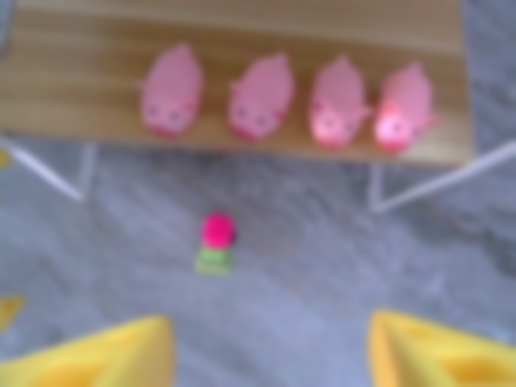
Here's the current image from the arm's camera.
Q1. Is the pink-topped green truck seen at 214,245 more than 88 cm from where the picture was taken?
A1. no

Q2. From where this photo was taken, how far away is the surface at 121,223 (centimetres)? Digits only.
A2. 38.0

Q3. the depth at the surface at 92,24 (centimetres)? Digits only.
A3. 24.5

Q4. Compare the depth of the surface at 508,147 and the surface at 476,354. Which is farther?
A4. surface at 508,147

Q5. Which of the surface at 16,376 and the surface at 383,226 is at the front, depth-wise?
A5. surface at 16,376

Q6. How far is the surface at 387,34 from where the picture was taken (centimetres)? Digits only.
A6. 26.4

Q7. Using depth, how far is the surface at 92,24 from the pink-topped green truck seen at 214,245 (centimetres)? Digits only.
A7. 19.4

